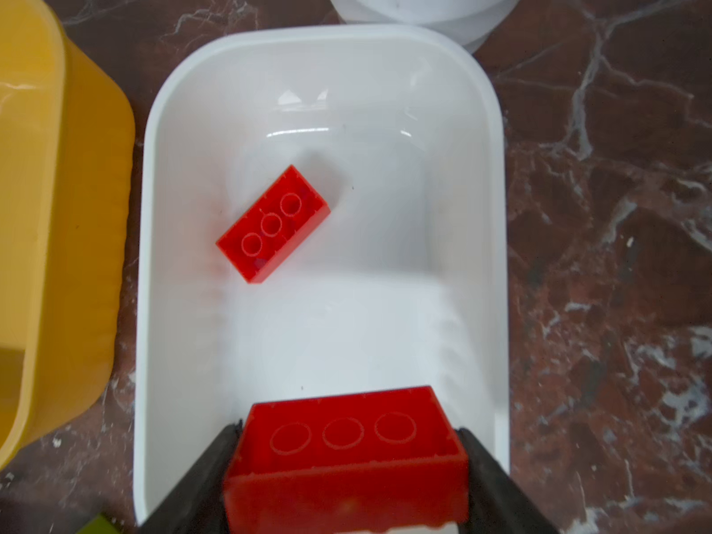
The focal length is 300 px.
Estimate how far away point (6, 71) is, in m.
0.21
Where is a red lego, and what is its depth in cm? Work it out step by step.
Location: (289, 210)
Opposite edges: (234, 266), (312, 187)
Size in pixels = sqrt((312 - 234)^2 + (266 - 187)^2) = 111 px
Physical size: about 6.3 cm
Depth = focal length * physical size / size in pixels = 300 * 6.3 / 111 = 17.0 cm
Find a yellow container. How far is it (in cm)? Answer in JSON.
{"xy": [31, 119], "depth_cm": 21.7}
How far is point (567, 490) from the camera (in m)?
0.18
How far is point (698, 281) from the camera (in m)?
0.18
